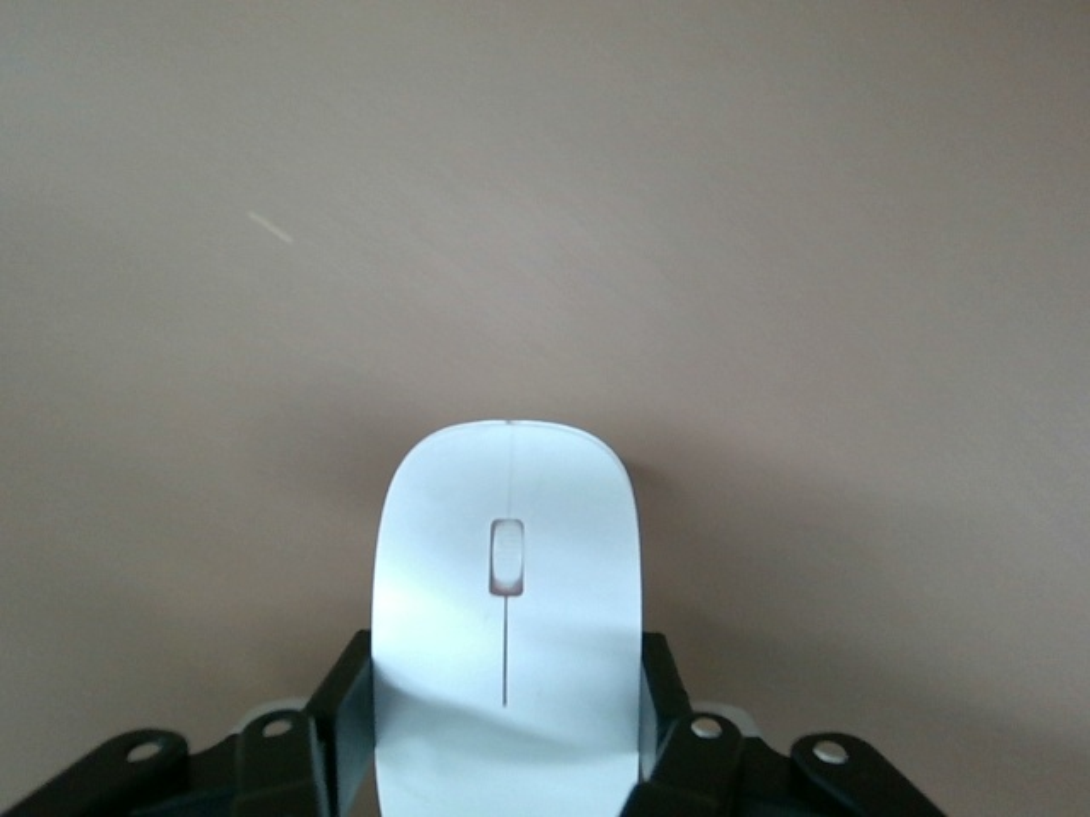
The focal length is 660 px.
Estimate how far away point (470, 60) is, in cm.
21.2
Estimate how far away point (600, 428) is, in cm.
22.4
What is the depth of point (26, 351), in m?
0.225
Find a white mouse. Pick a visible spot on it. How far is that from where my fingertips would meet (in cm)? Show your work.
Where the fingertips would meet: pixel (508, 665), depth ≈ 16.4 cm
White mouse: pixel (504, 613), depth ≈ 13.7 cm
Forward = object depth − fingertip depth = 13.7 − 16.4 = -2.7 cm
Right of the fingertips ≈ 0.1 cm
Down from the fingertips ≈ -2.1 cm
Total distance = √(forward² + right² + down²) = √((-2.7)² + 0.1² + (-2.1)²) = 3.4 cm
